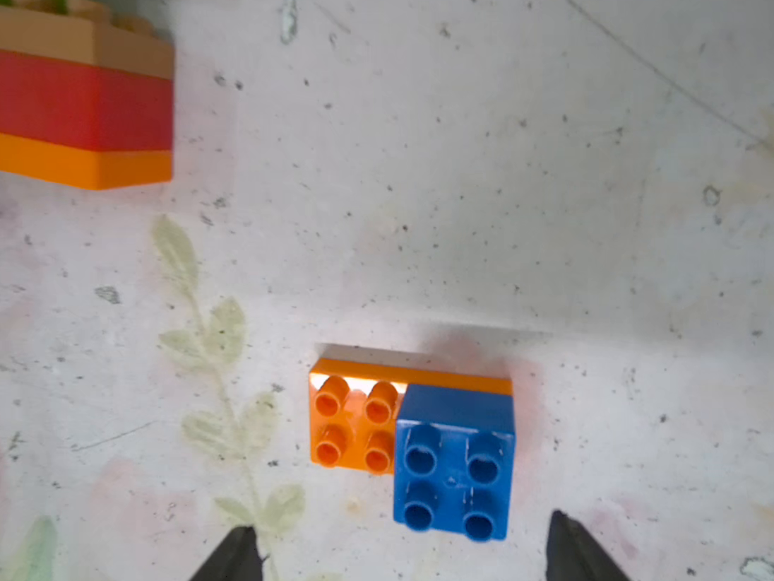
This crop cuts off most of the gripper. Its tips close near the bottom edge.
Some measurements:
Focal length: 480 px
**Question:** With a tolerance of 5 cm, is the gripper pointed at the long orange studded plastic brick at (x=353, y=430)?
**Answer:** yes

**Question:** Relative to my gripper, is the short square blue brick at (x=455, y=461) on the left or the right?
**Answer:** right

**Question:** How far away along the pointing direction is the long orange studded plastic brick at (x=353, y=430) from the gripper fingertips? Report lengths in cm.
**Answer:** 5.4

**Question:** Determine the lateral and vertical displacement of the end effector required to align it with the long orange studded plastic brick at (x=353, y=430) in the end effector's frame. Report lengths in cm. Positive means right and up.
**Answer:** (-1.6, -2.0)

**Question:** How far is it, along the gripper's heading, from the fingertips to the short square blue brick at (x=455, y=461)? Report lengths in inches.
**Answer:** 1.2

